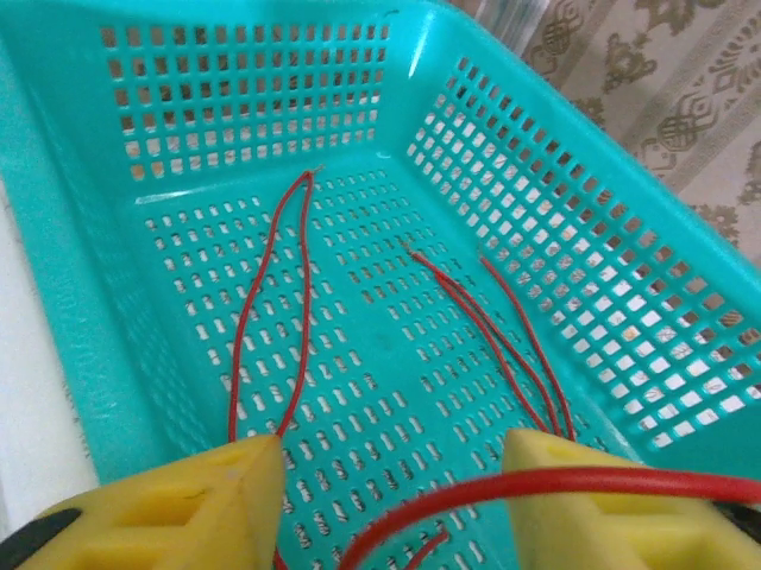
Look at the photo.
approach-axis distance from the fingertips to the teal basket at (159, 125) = 19.1 cm
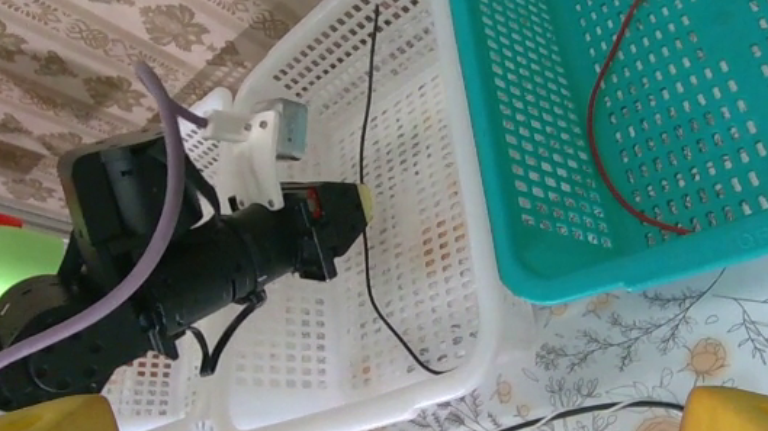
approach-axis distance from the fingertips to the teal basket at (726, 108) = 25.7 cm
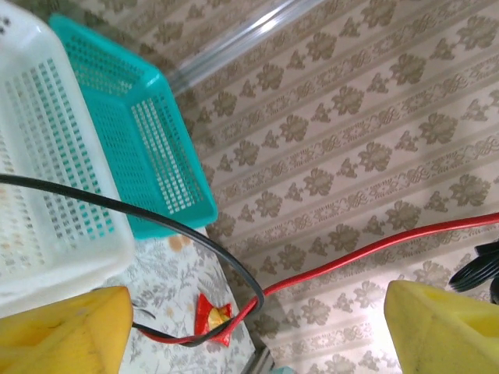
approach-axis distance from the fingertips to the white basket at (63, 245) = 23.7 cm
